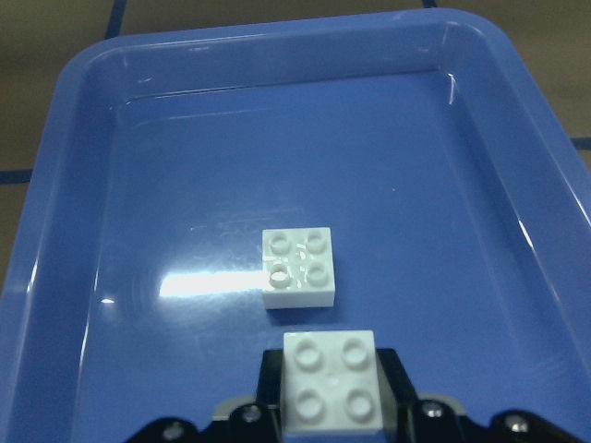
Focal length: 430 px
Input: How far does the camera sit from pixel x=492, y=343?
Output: roughly 19.1 cm
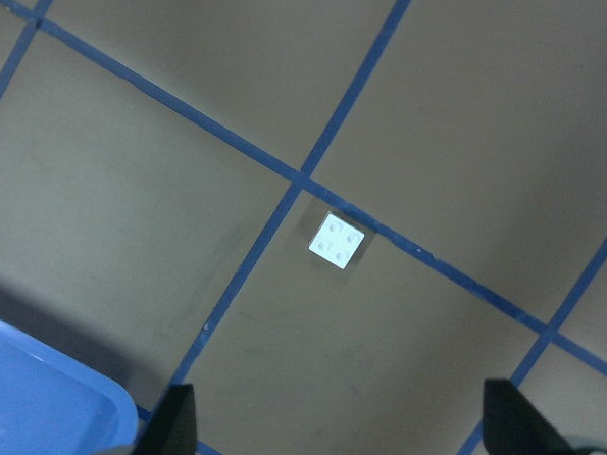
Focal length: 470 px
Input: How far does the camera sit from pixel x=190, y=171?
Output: roughly 37.9 cm
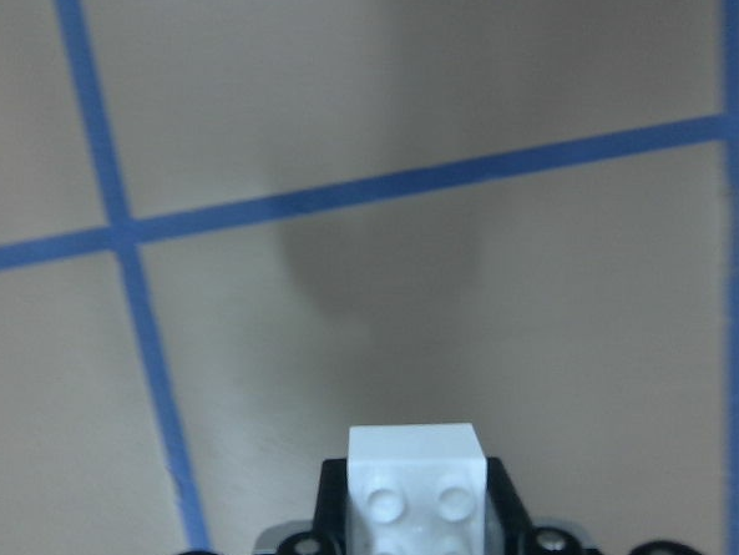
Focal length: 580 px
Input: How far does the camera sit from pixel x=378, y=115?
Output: roughly 22.5 cm
